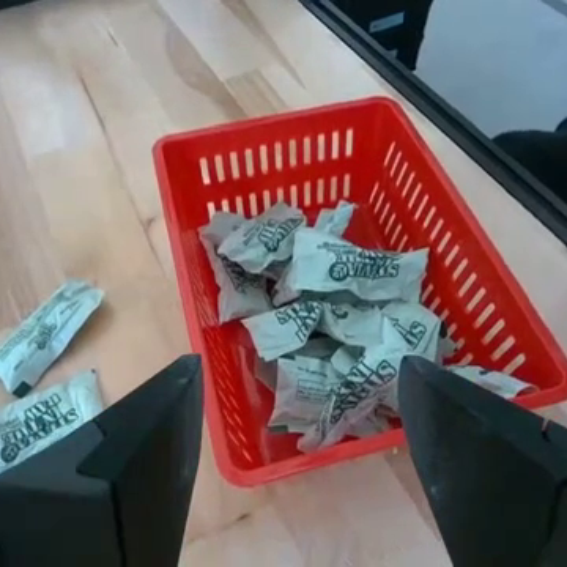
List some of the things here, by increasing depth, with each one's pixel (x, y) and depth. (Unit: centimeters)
1. white candy packet: [358, 396], 18.0 cm
2. white candy packet: [304, 385], 18.4 cm
3. white candy packet: [281, 331], 19.4 cm
4. white candy packet: [355, 325], 19.8 cm
5. white candy packet: [323, 262], 20.9 cm
6. white candy packet: [265, 240], 22.4 cm
7. white candy packet: [241, 293], 23.0 cm

